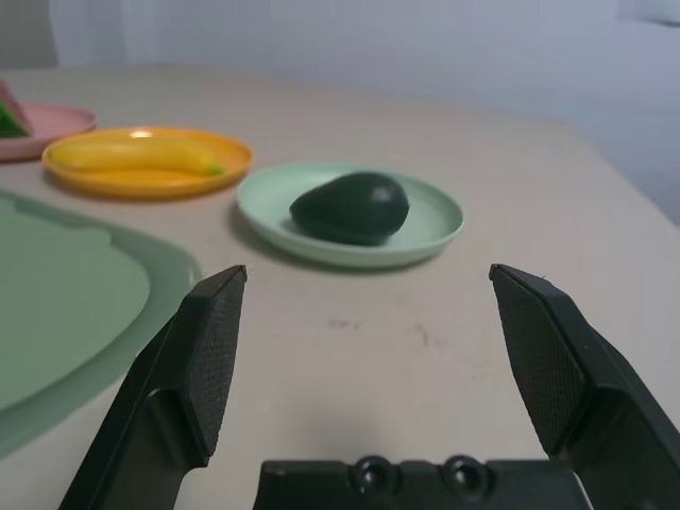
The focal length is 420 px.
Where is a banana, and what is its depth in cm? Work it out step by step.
Pixel: (154, 153)
Edge pixels: (50, 152), (216, 156)
Apparent size = √((216 − 50)² + (156 − 152)²) = 166 px
Real size ≈ 14.4 cm
Distance from the camera = focal length × real size ÷ apparent size = 420 × 14.4 ÷ 166 = 36.4 cm
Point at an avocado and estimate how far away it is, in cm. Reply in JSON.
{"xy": [359, 207], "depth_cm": 28.1}
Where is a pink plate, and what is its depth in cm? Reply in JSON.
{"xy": [55, 121], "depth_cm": 50.1}
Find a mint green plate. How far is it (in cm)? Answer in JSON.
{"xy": [270, 190], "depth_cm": 35.9}
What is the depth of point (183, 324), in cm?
9.3
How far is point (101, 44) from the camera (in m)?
0.990
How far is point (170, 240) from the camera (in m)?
0.294
